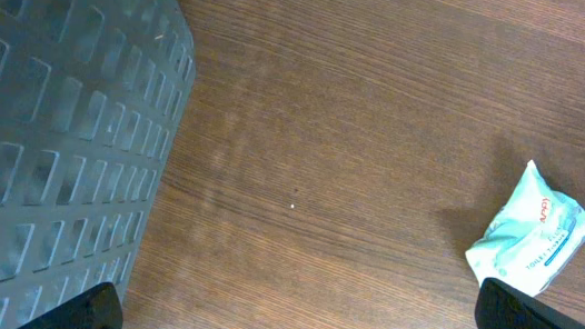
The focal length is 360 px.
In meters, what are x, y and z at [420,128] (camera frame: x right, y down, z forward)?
(0.126, -0.035, 0.351)

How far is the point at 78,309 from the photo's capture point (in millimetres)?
78

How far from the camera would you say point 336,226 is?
345 mm

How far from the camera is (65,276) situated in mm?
233

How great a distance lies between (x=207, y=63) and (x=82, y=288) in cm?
23.5

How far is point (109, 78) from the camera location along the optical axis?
0.222 meters

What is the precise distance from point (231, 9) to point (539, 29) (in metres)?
0.314

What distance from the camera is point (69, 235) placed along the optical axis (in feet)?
0.737

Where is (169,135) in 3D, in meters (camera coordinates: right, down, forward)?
(-0.118, -0.028, 0.352)

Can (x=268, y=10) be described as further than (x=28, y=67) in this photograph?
Yes

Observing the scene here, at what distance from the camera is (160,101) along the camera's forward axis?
0.308 metres

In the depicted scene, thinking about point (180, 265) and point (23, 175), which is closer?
point (23, 175)

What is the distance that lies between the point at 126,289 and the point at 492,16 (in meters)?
0.455

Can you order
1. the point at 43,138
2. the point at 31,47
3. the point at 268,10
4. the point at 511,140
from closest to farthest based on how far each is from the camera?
the point at 31,47, the point at 43,138, the point at 511,140, the point at 268,10

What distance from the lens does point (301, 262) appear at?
1.127ft

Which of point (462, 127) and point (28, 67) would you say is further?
point (462, 127)

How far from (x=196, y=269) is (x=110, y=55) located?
8.45 inches

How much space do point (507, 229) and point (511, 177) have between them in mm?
53

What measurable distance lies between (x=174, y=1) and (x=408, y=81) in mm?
225

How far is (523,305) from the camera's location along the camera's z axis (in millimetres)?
77

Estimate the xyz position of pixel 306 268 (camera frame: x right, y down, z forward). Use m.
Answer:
(0.014, 0.099, 0.342)

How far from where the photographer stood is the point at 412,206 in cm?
34.2

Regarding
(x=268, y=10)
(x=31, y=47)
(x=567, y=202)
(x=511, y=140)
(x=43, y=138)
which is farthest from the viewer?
(x=268, y=10)
